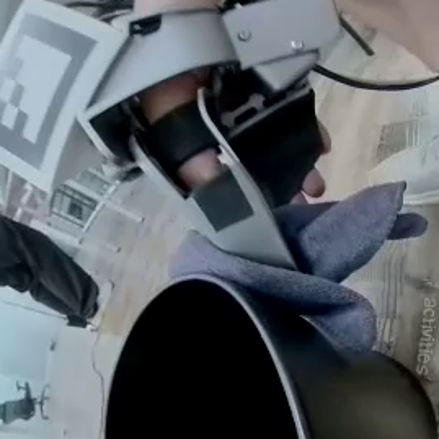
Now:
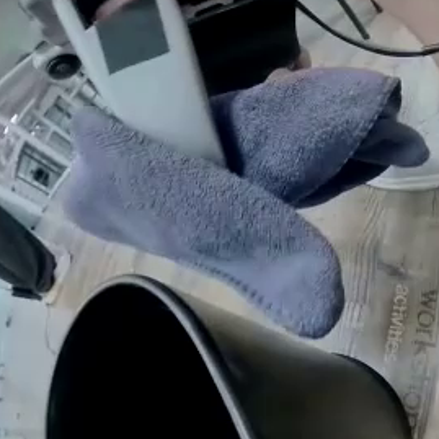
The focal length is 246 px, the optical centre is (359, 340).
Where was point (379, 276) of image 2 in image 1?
[407, 291]
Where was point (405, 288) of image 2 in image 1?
[433, 300]
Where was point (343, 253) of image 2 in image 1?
[372, 273]
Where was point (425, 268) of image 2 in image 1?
out of view
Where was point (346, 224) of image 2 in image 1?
hidden
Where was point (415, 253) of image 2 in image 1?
out of view
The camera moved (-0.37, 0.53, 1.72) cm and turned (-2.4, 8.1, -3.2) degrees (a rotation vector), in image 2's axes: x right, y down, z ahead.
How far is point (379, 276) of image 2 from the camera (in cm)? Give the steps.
Same point in image 1: (407, 291)
Lens distortion: small
With the camera's turn undone = (407, 291) rotated by (2.4, -8.1, 3.2) degrees = (375, 283)
Parallax in y = 283 - 276 = 7 px, too small to triangulate
Depth ≈ 32.4 cm
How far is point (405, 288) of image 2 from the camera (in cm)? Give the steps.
Same point in image 1: (433, 300)
Lens distortion: small
With the camera's turn undone = (433, 300) rotated by (2.4, -8.1, 3.2) degrees = (399, 294)
Parallax in x = 399 - 405 = -6 px, too small to triangulate
Depth ≈ 31.2 cm
